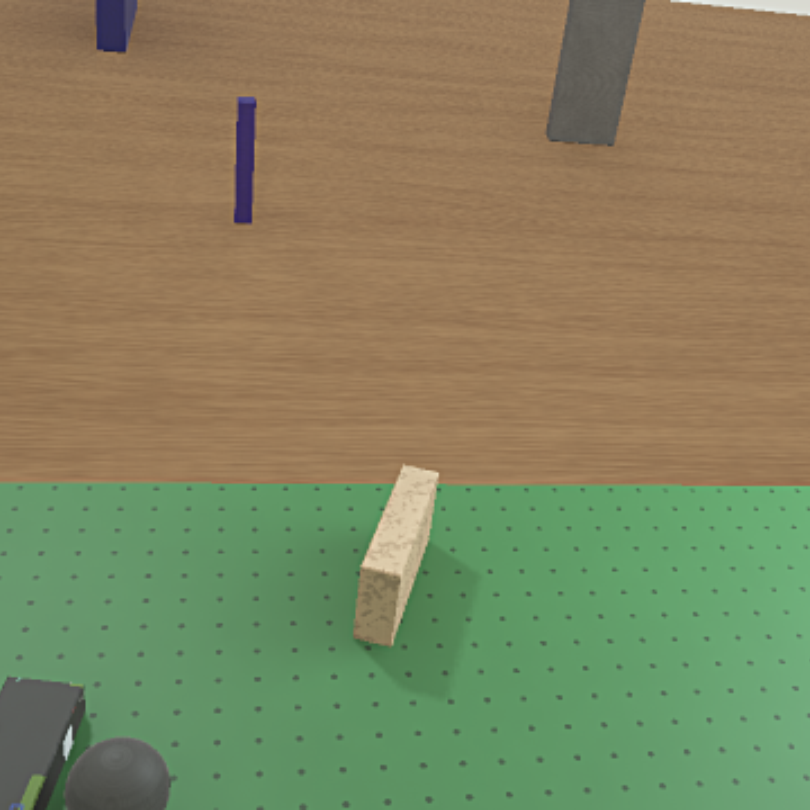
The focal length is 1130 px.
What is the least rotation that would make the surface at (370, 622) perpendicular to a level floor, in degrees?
~0 deg
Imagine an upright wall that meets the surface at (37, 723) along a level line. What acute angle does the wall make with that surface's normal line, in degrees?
~0 deg
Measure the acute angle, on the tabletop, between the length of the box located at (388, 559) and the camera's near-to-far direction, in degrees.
~9 deg
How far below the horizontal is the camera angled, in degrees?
~34 deg
